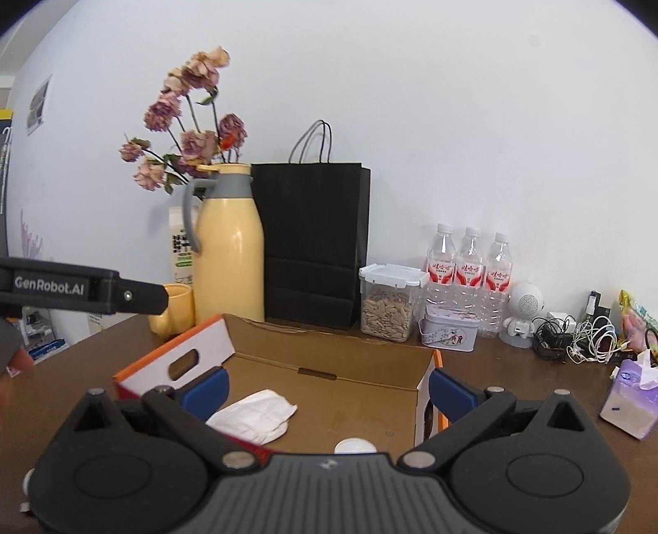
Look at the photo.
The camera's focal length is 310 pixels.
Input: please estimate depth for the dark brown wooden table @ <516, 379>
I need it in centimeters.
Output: about 42.2 centimeters
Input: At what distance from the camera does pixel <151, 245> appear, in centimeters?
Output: about 88.2 centimeters
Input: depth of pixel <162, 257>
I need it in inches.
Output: about 34.4 inches
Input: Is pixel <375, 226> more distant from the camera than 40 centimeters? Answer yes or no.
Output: yes
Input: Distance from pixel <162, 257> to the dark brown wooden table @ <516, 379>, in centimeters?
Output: about 98.1 centimeters
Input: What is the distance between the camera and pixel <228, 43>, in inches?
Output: about 27.2 inches
